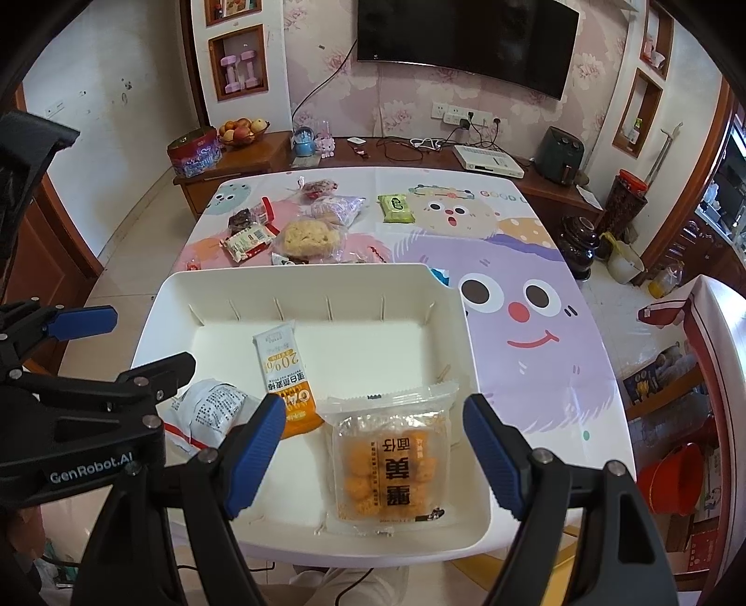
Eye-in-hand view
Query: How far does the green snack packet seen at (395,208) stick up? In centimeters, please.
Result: 1.6 centimeters.
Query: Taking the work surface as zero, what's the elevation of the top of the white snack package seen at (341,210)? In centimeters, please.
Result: 4.0 centimeters.
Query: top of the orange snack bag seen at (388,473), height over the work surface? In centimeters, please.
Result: 7.7 centimeters.
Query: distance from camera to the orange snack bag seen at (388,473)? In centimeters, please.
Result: 18.1 centimeters.
